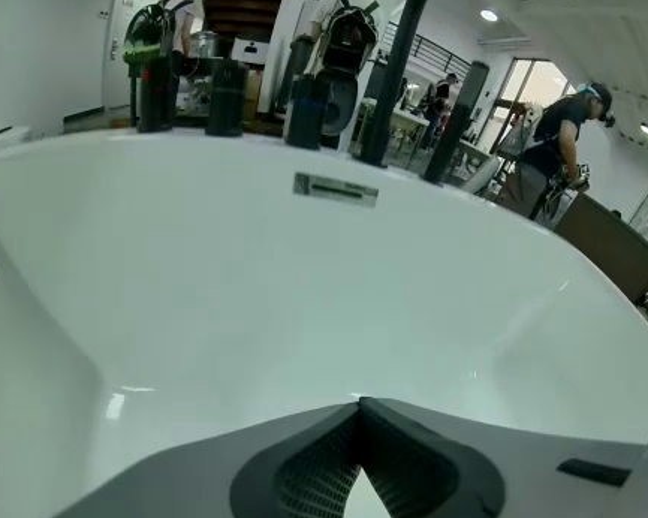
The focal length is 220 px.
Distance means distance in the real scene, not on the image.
The distance from the point at [555, 258] to the point at [419, 190] is 459 mm.
From the point at [419, 196] to the point at [472, 148] it is 2781 mm.
The camera is separated from the point at [362, 99] by 2124 mm.
The estimated distance from the point at [362, 99] to the point at [304, 241] is 2476 mm.
